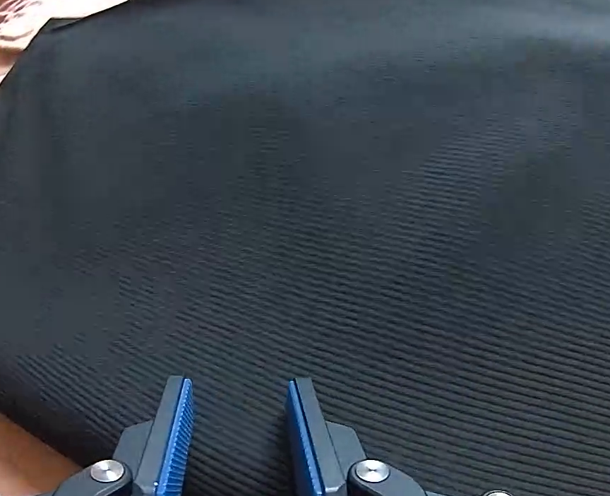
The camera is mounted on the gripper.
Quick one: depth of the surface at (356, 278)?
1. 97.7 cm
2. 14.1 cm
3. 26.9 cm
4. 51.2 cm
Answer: 2
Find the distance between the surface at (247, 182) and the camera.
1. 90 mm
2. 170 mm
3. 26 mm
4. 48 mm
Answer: 2
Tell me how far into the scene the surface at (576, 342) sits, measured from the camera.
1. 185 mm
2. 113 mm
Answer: 2
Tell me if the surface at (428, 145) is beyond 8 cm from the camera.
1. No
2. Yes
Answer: 2
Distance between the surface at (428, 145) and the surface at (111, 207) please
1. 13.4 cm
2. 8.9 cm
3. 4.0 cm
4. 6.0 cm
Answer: 1
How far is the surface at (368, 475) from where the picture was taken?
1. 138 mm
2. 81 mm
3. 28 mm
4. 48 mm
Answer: 2
